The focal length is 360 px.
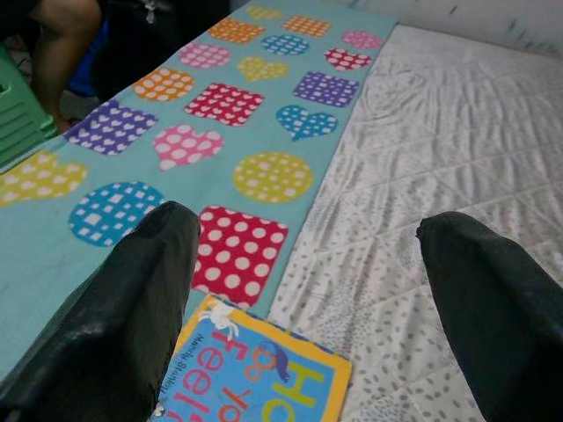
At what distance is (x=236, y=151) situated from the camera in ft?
2.127

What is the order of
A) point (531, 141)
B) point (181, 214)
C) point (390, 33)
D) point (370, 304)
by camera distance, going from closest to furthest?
point (181, 214) < point (370, 304) < point (531, 141) < point (390, 33)

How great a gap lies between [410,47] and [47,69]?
3.471ft

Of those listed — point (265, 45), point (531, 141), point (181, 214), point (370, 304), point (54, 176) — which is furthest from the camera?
point (265, 45)

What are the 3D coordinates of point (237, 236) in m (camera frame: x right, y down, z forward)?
(-0.066, 0.038, 0.508)

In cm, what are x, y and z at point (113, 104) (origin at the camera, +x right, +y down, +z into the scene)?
(-34.6, -21.5, 71.9)

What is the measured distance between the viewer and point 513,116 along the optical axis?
834 mm

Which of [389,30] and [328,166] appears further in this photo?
[389,30]

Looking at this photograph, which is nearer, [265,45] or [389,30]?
[265,45]

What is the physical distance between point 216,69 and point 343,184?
470 millimetres

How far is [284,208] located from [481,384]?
48.4cm

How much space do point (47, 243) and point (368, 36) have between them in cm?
102.6

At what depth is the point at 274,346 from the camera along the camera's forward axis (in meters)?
0.398

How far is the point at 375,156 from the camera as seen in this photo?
2.211 ft

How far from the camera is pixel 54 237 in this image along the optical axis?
1.570 ft

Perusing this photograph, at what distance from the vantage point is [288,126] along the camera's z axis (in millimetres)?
720

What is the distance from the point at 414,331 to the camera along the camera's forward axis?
43.1 centimetres

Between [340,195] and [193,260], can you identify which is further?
[340,195]

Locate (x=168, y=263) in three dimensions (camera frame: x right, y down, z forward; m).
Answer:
(-0.024, 0.011, 0.074)

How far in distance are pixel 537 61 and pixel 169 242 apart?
1.379m

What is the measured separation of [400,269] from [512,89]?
746 mm

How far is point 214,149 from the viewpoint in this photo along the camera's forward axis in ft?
2.124

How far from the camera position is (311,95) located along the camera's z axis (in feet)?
2.673
